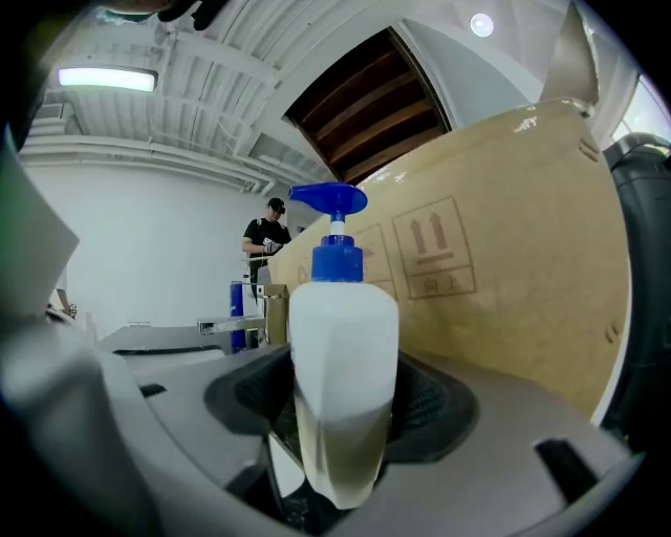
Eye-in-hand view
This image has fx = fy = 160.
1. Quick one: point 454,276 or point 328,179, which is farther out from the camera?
point 328,179
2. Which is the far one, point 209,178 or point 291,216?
point 291,216
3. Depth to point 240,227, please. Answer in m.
2.11 m
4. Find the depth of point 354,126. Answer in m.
1.27 m
